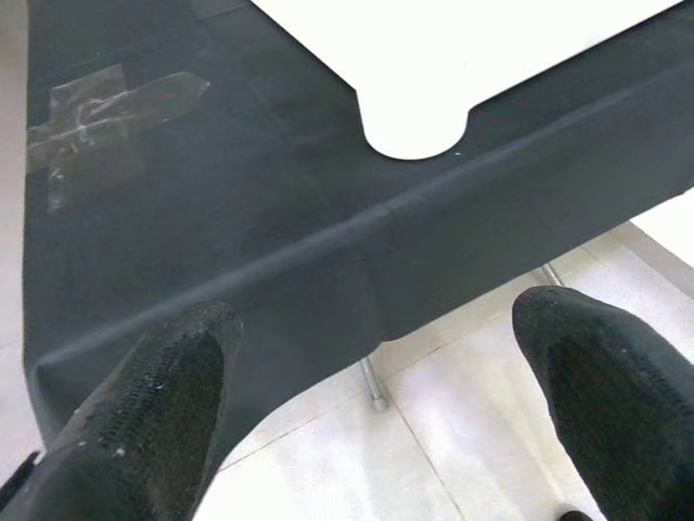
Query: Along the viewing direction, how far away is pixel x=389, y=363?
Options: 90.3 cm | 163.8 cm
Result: 90.3 cm
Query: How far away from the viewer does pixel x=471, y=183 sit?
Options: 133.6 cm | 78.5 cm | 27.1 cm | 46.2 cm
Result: 27.1 cm
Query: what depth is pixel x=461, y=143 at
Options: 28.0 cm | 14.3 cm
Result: 28.0 cm
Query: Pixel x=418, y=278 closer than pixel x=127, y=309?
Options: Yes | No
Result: No
